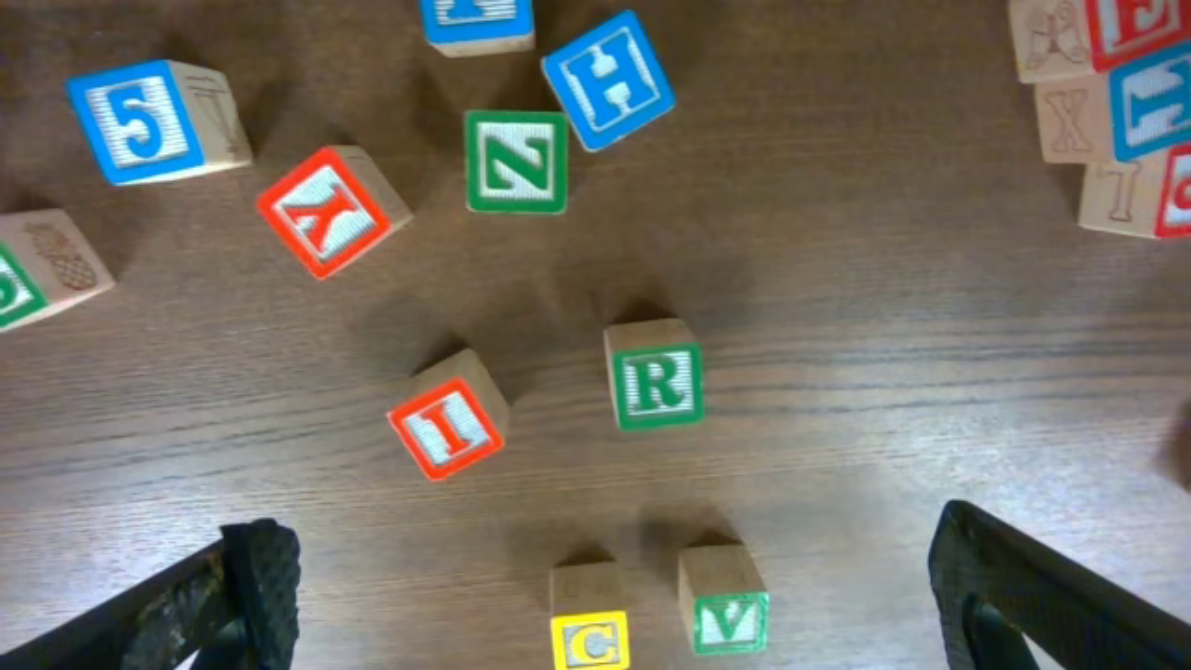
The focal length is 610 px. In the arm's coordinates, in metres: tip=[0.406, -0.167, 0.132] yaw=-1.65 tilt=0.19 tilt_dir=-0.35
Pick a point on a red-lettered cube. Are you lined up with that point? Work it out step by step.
Red-lettered cube: pixel (332, 207)
Where the gripper would land: (575, 327)
Error right in the picture ≈ -0.074 m
Error up in the picture ≈ 0.047 m
Picture right, in the arm's axes = (cos(yaw), sin(yaw)) = (cos(-1.65), sin(-1.65)) = (-0.079, -0.997)
Picture up, in the arm's axes = (-sin(yaw), cos(yaw)) = (0.997, -0.079)
Move = error right · picture right + error up · picture up = -0.074 · (-0.079, -0.997) + 0.047 · (0.997, -0.079) = (0.053, 0.070) m
Goal = tip + move = (0.406, -0.167) + (0.053, 0.070) = (0.459, -0.097) m
Length of the move = √(0.053² + 0.070²) = 0.088 m
Lined up (within 0.02 m)? 0.088 ≥ 0.02, so no
